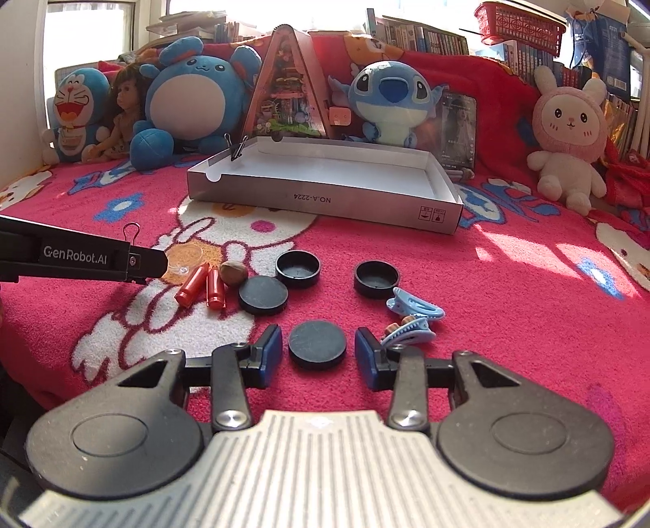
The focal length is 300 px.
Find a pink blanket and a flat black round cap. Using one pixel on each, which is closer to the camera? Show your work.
Pink blanket: at (528, 308), depth: about 19.6 cm
Flat black round cap: at (317, 345), depth: about 14.9 cm
Comparison: 14.9 < 19.6
Closer to the camera: flat black round cap
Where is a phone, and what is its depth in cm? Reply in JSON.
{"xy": [459, 130], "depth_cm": 50.3}
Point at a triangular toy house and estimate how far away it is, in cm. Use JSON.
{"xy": [286, 87], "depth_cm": 47.7}
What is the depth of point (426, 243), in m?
0.276
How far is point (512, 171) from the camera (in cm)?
49.1
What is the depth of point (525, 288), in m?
0.217
